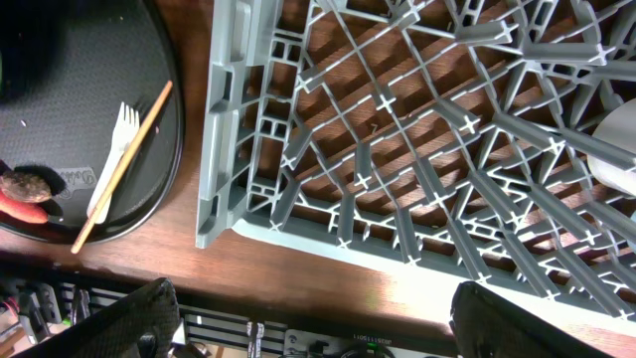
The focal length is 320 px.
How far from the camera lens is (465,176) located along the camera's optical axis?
11.95 inches

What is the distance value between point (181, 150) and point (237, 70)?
0.147 metres

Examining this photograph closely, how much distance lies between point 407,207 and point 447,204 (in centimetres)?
3.8

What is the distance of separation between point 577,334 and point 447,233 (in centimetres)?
21.0

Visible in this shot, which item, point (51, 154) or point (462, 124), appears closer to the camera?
point (462, 124)

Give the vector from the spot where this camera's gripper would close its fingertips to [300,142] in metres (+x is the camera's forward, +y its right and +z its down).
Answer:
(0.158, -0.011, -0.063)

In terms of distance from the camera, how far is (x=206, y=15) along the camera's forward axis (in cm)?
28.3

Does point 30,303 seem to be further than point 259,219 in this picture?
Yes

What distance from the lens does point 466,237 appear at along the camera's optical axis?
28.4 centimetres

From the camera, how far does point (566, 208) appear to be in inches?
9.57

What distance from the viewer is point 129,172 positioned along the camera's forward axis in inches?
13.80

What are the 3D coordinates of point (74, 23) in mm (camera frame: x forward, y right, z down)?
(298, -225, -145)

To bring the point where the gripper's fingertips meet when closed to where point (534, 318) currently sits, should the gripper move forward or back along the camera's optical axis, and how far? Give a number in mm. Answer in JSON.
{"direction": "back", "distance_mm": 26}

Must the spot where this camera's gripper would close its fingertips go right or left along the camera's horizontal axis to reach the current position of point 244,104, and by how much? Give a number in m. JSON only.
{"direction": "left", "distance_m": 0.055}

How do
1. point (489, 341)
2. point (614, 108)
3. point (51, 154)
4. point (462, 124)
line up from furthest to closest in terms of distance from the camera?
point (51, 154) > point (614, 108) > point (462, 124) > point (489, 341)

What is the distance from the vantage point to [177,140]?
0.325 m

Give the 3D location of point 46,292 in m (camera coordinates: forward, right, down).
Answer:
(0.411, -0.346, 0.147)

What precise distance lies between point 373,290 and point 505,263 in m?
0.141

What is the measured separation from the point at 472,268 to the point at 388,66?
0.179 metres

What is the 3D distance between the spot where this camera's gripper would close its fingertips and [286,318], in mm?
331

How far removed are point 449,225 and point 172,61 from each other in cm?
30.3

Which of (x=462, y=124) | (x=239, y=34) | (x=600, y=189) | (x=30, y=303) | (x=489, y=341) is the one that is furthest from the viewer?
(x=30, y=303)

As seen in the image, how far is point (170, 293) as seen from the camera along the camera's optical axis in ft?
0.301

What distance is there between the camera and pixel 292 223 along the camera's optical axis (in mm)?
333

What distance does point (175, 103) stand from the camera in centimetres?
31.2

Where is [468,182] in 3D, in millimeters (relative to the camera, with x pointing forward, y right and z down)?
(289, 138, 4)

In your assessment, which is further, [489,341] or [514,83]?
[514,83]
